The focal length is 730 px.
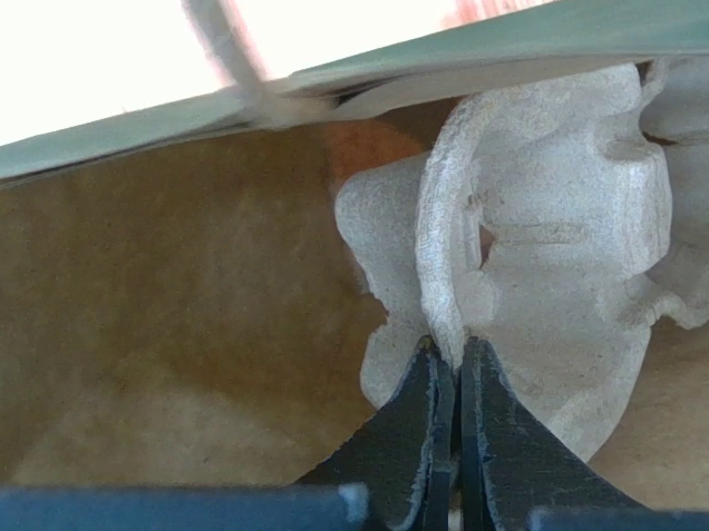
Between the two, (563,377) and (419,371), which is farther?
(563,377)

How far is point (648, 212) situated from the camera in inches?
6.82

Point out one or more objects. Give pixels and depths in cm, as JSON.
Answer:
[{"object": "moulded pulp cup carrier", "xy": [576, 220], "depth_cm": 17.2}]

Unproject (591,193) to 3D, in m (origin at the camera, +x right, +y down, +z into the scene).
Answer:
(0.057, -0.018, 0.169)

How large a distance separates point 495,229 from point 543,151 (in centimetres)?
2.3

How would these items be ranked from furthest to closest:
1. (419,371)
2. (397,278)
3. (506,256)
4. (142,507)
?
(506,256)
(397,278)
(419,371)
(142,507)

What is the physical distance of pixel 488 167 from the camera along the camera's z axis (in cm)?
17.0

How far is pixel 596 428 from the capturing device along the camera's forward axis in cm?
17.4

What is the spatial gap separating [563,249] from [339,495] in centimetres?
15.1

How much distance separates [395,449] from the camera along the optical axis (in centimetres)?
8.8

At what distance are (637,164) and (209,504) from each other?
0.512 ft

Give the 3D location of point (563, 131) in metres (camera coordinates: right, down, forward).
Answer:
(0.050, -0.032, 0.167)

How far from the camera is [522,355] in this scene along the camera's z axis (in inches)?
6.81

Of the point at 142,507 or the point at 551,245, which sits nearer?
the point at 142,507

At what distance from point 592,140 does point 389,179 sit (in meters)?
0.051

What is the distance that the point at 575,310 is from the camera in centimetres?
17.7

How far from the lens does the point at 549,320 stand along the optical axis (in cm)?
17.7

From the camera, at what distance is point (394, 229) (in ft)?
0.500
